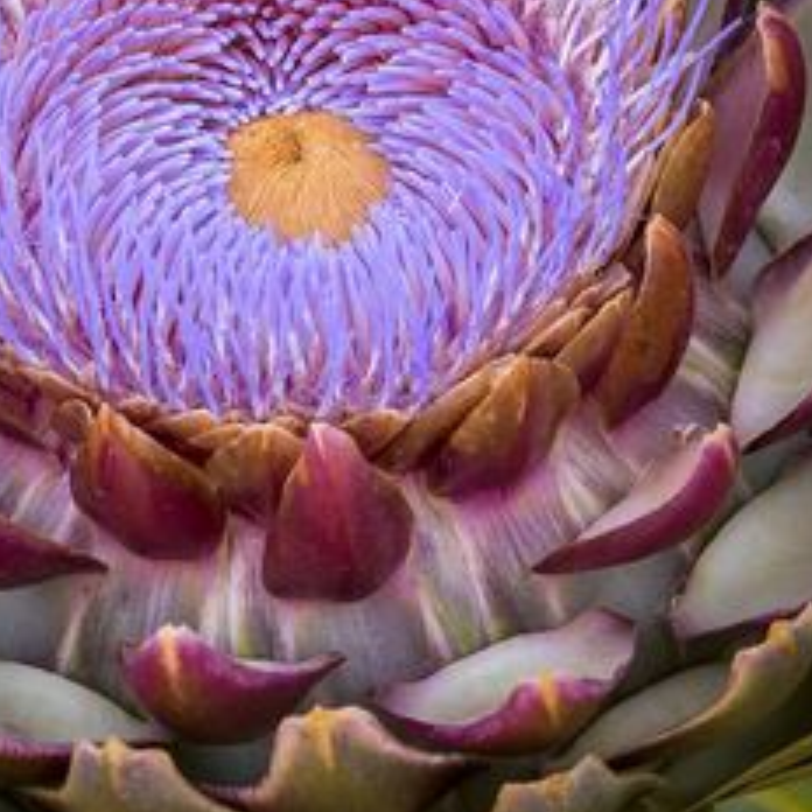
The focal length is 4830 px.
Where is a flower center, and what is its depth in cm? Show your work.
Location: (306, 176)
Opposite edges: (232, 162), (390, 187)
Size in the image = √((390 − 232)² + (187 − 162)²) = 160 px
True size ≈ 1.5 cm
Depth = focal length × true size ÷ size in the image = 4830 × 1.5 ÷ 160 = 45.3 cm
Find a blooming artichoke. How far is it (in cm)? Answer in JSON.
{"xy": [302, 295], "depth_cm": 45.3}
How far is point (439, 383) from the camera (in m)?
0.448
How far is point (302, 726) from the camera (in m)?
0.416
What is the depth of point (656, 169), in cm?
45.5
